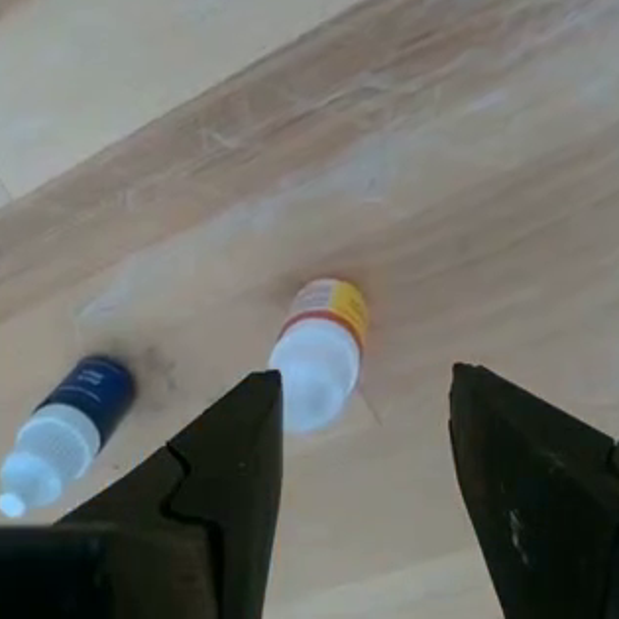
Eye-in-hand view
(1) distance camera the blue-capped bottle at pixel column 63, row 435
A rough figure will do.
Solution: Roughly 14cm from the viewpoint.
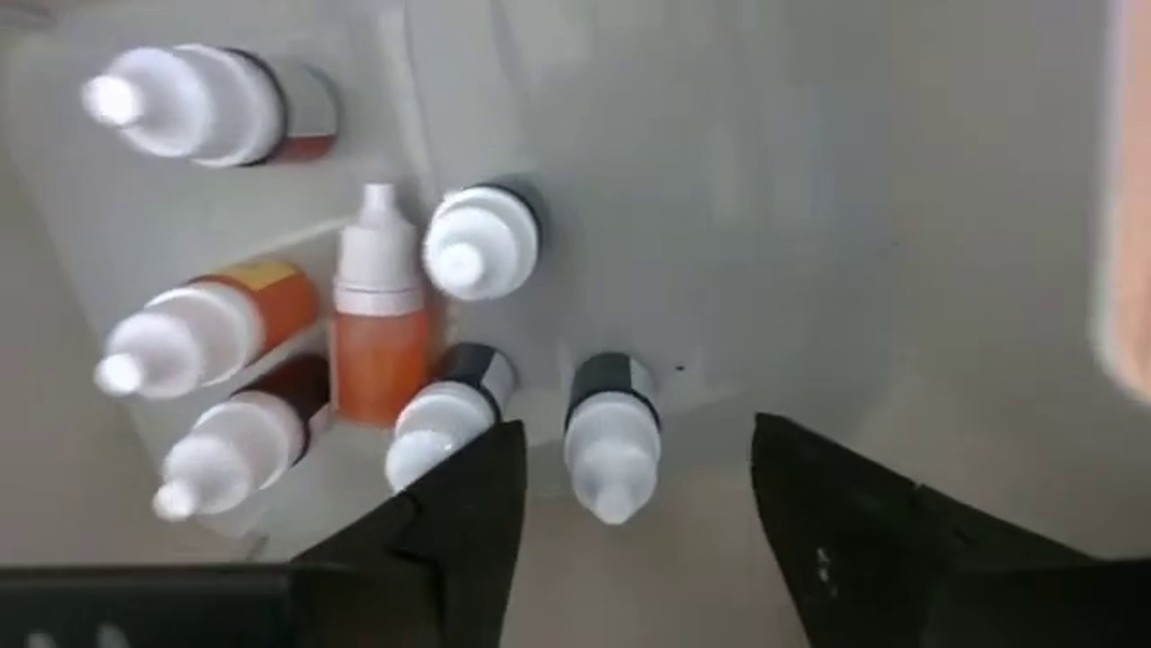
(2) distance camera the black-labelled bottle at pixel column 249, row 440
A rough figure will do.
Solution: Roughly 10cm from the viewpoint.
